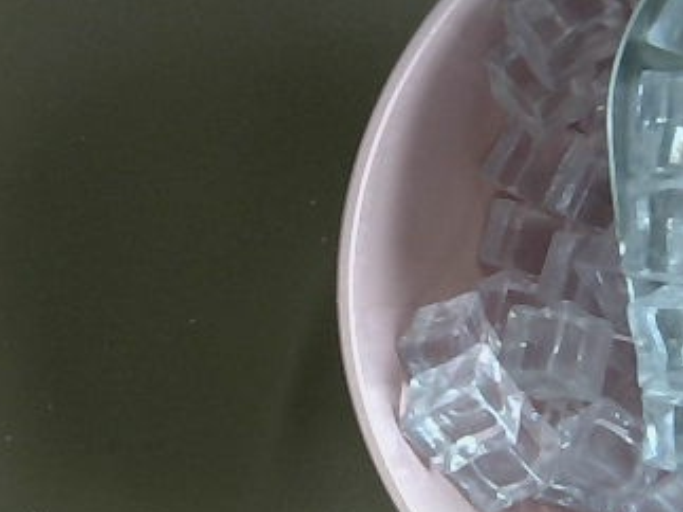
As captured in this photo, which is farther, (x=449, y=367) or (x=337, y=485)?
(x=337, y=485)

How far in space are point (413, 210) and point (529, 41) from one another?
5.3 cm

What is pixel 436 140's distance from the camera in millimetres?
265

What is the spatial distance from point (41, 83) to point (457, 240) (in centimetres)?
14.2

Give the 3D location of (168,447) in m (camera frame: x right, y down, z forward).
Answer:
(-0.057, 0.063, 0.321)

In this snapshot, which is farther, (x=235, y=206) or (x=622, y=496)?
(x=235, y=206)

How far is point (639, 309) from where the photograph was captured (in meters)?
0.23

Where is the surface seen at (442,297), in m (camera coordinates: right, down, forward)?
(0.030, 0.012, 0.292)

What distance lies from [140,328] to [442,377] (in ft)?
0.38

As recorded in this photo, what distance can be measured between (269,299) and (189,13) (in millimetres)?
94

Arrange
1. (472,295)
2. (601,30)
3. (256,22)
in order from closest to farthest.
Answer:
(601,30)
(472,295)
(256,22)

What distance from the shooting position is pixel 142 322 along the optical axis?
320mm

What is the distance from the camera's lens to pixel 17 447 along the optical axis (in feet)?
1.06

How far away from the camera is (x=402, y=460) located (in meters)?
0.23

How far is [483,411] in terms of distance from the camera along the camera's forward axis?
24.8 cm

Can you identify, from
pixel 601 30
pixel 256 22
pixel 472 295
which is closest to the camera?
pixel 601 30

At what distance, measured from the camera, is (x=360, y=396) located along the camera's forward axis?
21.8cm

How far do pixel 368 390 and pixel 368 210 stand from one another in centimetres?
4.1

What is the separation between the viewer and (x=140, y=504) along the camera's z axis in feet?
1.06

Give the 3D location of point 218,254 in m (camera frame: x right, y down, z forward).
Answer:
(-0.040, 0.000, 0.319)

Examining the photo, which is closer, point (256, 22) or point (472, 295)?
point (472, 295)

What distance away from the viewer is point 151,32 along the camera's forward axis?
317 millimetres

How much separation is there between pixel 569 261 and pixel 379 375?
0.07 metres
